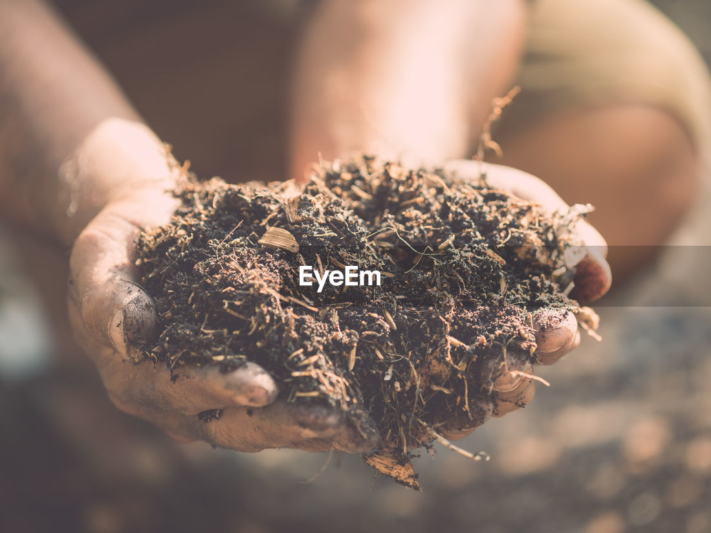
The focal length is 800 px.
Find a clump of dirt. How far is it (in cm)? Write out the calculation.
Position in the image: (367, 328)
Opposite edges: (141, 275), (575, 308)
Size in the image = √((575 − 141)² + (308 − 275)²) = 435 px
True size ≈ 17.0 cm
Distance from the camera = focal length × true size / size in the image = 800 × 17.0 / 435 = 31.3 cm
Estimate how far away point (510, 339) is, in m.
0.304
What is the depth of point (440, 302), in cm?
31.3
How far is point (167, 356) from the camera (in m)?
0.297
